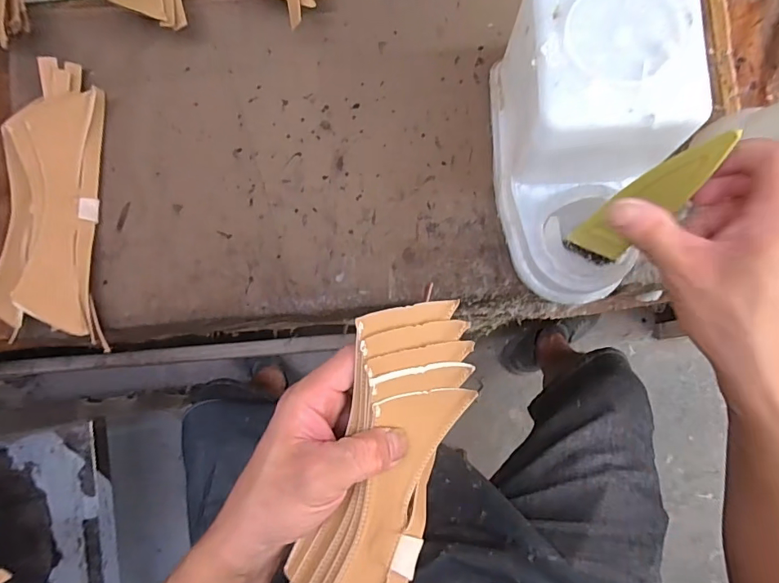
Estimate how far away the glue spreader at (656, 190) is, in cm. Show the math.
Edge pixels: (576, 251), (742, 131)
Actual size ≈ 12.7 cm
Apparent size = sqrt((742 - 576)^2 + (251 - 131)^2) = 205 px
Focal length ≈ 470 px
Depth = focal length * actual size / apparent size = 470 * 12.7 / 205 = 29.1 cm
